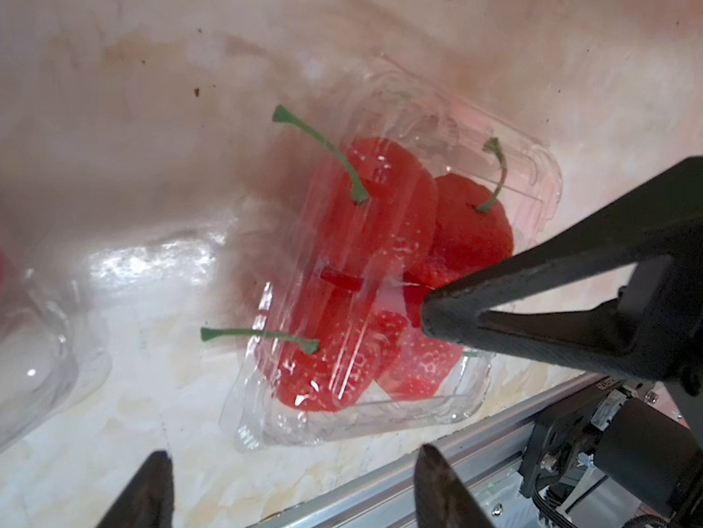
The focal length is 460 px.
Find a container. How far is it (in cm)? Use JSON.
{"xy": [359, 260], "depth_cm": 13.1}
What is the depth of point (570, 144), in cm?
22.6
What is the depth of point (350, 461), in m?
0.212
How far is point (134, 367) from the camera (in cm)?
13.5
